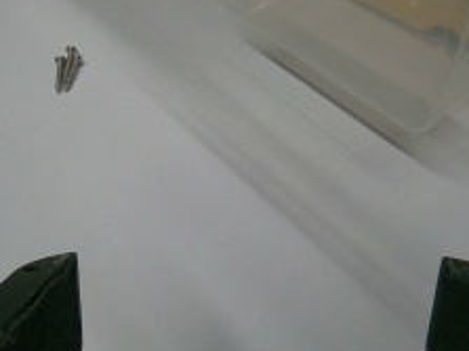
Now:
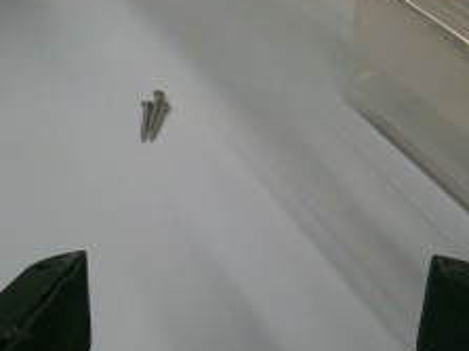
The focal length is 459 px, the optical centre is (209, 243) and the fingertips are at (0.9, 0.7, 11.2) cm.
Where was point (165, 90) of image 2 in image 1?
[77, 46]
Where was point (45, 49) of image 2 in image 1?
out of view
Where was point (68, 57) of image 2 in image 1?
out of view
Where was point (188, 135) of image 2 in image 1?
[103, 84]
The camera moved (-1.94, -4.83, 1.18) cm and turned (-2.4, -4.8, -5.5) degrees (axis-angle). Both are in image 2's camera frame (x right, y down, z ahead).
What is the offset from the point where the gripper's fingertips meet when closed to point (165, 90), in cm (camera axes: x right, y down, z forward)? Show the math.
In image 1: (77, 46)
Lens distortion: small
With the camera's turn undone = (77, 46) rotated by (2.4, 4.8, 5.5) degrees = (136, 17)
Shift in y = 17 - 90 = -73 px
Pixels from centre = 17 - 243 = -226 px
Depth = (focal length · move down - pixels from centre · move ahead) / shift = (459 · (-4.83) - (-226) · 1.18) / (-73) = (-2216.97 - (-266.68)) / (-73) = -1950.29 / (-73) = 26.7 cm
Right of the camera = (x - centre x) · depth / focal length = (165 - 209) · 26.7 / 459 = -2.6 cm
Down from the camera = (y - centre y) · depth / focal length = (90 - 243) · 26.7 / 459 = -8.9 cm
From the fingertips = (right, down, depth) - fingertips = (-2.6, -8.9, 26.7) - (0.9, 0.7, 11.2) = (-3.5, -9.6, 15.5) cm
Between the fingers? no
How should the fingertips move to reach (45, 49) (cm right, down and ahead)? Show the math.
In image 1: out of view, so can't triangulate
Estimated depth ≈ 30.2 cm
Right of the camera ≈ -10.9 cm
Down from the camera ≈ -12.9 cm
From the fingertips = (right, down, depth) - fingertips = (-10.9, -12.9, 30.2) - (0.9, 0.7, 11.2) = (-11.8, -13.6, 19.0) cm
Between the fingers? no
